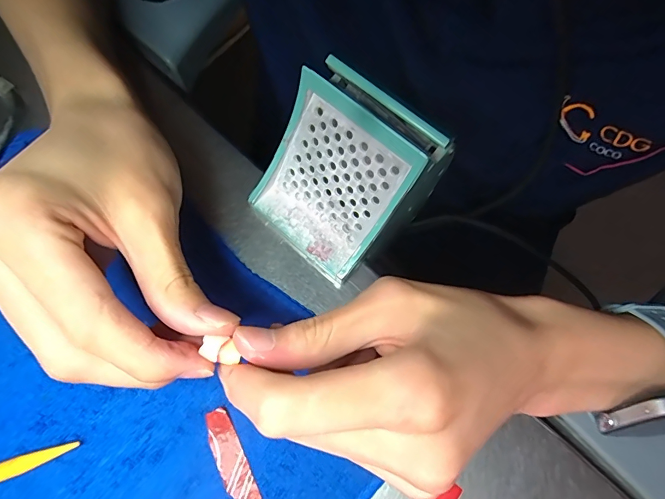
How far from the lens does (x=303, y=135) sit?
0.224 m

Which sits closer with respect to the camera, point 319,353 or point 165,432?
point 319,353

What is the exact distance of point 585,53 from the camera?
22.7cm

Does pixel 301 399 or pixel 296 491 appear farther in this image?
pixel 296 491

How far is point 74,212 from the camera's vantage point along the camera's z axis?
0.144 metres

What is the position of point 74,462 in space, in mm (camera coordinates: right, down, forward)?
(-132, 109, 213)

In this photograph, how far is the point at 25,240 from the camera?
131mm

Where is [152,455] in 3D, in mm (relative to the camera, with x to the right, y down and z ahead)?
(-93, 106, 215)

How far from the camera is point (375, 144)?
20.3 cm

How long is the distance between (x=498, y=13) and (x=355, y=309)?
0.177m

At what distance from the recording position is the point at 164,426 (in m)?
0.218

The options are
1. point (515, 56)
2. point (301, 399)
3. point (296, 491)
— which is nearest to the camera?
point (301, 399)

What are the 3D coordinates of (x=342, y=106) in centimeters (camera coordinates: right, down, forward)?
(0.5, -6.8, 19.8)

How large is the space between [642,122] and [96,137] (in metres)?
0.289

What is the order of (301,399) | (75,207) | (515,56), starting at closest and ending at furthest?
1. (301,399)
2. (75,207)
3. (515,56)

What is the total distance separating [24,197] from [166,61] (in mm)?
202

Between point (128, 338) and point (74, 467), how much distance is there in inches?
5.04

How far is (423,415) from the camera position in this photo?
0.125m

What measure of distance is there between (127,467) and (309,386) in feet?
0.486

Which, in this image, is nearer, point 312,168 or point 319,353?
point 319,353

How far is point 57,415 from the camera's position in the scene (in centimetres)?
22.0

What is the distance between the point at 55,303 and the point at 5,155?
187 mm

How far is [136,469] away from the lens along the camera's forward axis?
0.213m
